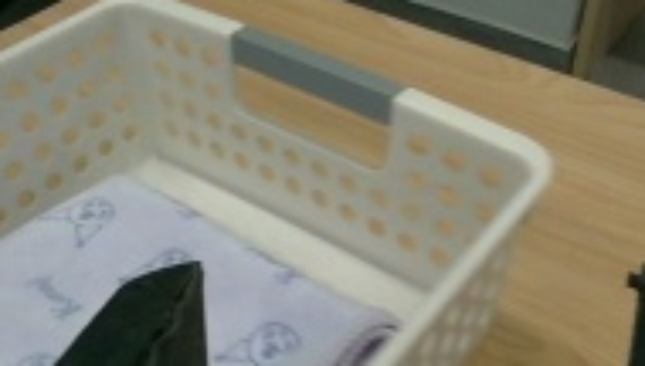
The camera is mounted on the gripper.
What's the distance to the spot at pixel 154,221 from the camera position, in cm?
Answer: around 29.2 centimeters
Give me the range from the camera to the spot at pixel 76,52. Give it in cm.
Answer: around 32.3 centimeters
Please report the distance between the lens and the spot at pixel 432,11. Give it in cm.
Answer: around 156.3 centimeters
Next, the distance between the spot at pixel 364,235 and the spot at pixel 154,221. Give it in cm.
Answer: around 8.5 centimeters
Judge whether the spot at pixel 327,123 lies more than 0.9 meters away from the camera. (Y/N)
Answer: N
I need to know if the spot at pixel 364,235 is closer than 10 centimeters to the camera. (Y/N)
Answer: N
